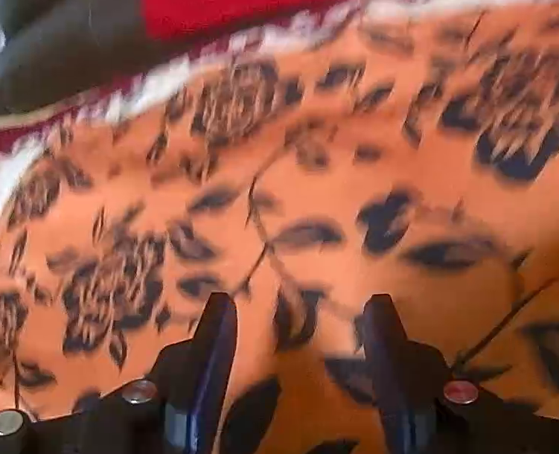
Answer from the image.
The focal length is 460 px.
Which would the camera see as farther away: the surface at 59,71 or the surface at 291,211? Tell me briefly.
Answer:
That would be the surface at 59,71.
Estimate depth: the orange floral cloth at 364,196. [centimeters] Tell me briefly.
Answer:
16.5 cm or so.
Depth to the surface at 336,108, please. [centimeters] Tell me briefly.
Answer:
About 21.4 cm.
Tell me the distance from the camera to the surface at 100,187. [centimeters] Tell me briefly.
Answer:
Depth: 27.1 cm.
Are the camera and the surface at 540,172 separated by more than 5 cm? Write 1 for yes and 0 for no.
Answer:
1
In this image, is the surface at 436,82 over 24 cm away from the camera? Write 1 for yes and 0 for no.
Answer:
0
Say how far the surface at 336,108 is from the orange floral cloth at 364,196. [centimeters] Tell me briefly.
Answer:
roughly 6.7 cm
